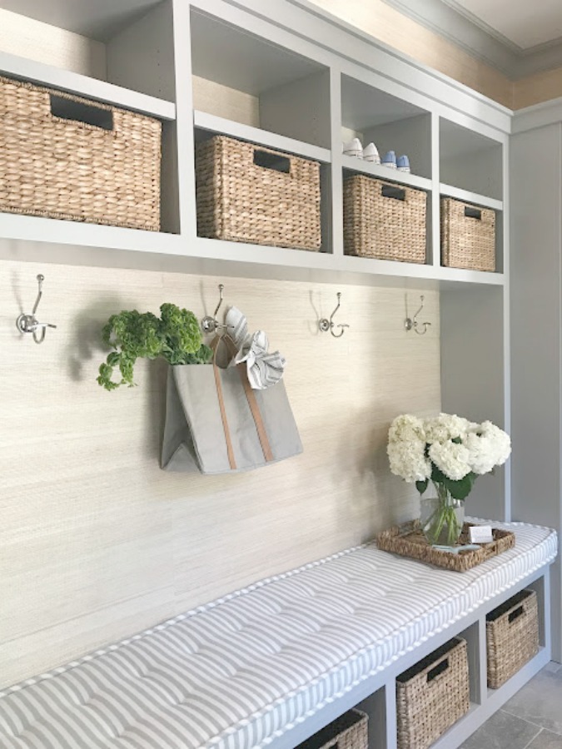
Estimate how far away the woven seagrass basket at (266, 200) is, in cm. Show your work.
Opposite edges: (196, 193), (321, 193)
Actual size ~ 30.5 cm
Size in the image = 321 - 196 = 125 px
Focal length ~ 660 px
Depth = focal length * actual size / size in the image = 660 * 30.5 / 125 = 161.0 cm
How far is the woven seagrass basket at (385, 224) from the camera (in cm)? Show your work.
Opposite edges: (385, 181), (385, 260)
Actual size ~ 23.9 cm
Size in the image = 260 - 181 = 79 px
Depth = focal length * actual size / size in the image = 660 * 23.9 / 79 = 199.7 cm
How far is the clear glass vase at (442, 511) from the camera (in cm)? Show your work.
Opposite edges: (439, 486), (439, 545)
Actual size ~ 20.2 cm
Size in the image = 545 - 486 = 59 px
Depth = focal length * actual size / size in the image = 660 * 20.2 / 59 = 226.0 cm
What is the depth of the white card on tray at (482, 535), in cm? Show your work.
Opposite edges: (468, 535), (493, 535)
Actual size ~ 8.5 cm
Size in the image = 493 - 468 = 25 px
Depth = focal length * actual size / size in the image = 660 * 8.5 / 25 = 224.4 cm
